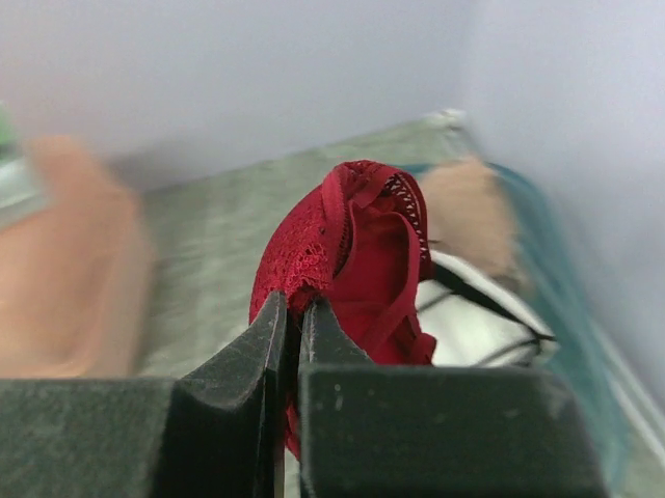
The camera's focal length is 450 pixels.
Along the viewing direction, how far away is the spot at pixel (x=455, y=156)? The camera is 65.4 cm from the spot at pixel (x=455, y=156).
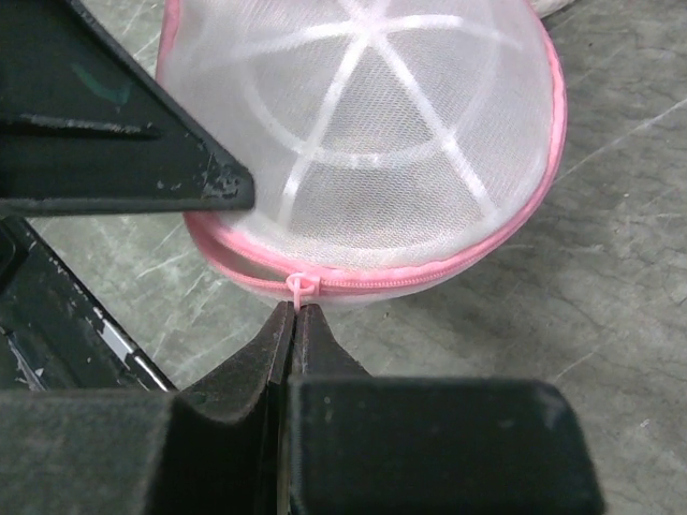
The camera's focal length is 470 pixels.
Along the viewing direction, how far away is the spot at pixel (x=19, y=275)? The camera is 33.6 cm from the spot at pixel (x=19, y=275).
